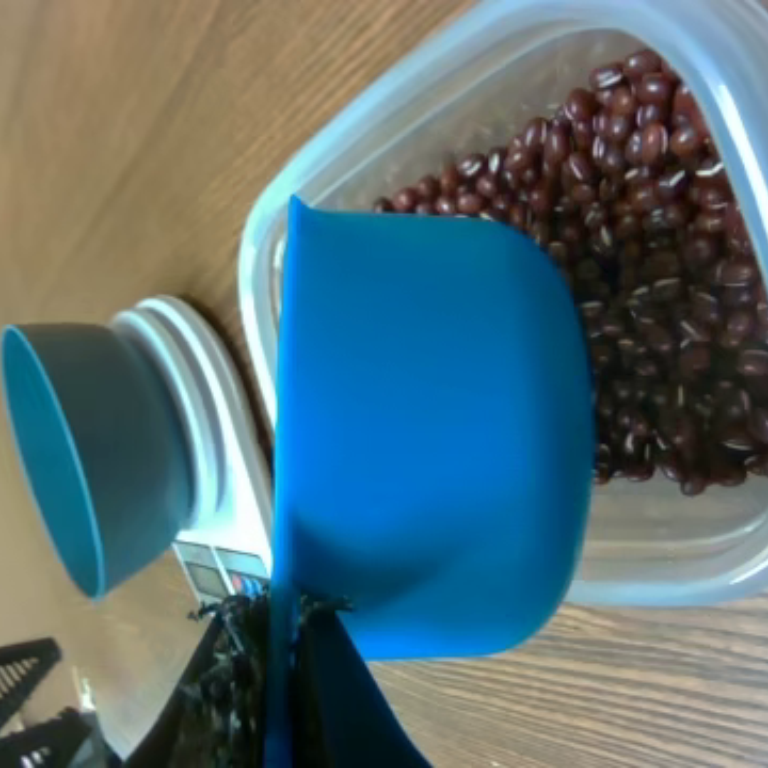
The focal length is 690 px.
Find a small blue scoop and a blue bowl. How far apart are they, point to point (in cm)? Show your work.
Small blue scoop: pixel (436, 423), depth ≈ 10.2 cm
Blue bowl: pixel (90, 402), depth ≈ 34.7 cm
Offset in the image plane ≈ 12.3 cm
Depth offset = 34.7 - 10.2 = 24.5 cm
Straight-line distance = √(offset in the image plane² + depth offset²) = √(12.3² + 24.5²) = 27.4 cm
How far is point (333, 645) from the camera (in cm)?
7.6
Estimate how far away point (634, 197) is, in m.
0.147
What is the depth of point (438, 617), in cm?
10.1
